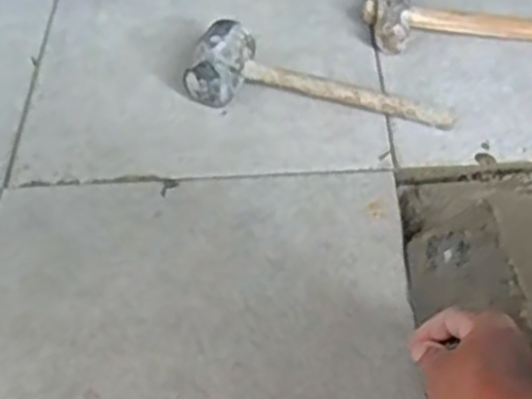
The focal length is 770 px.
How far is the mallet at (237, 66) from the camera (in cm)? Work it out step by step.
Endpoints: (209, 26), (451, 128)
Actual span ≈ 28.2 cm
Span in pixels = √((451 − 209)² + (128 − 26)²) = 263 px
Distance from the camera = focal length × actual span / span in pixels = 770 × 28.2 / 263 = 82.6 cm
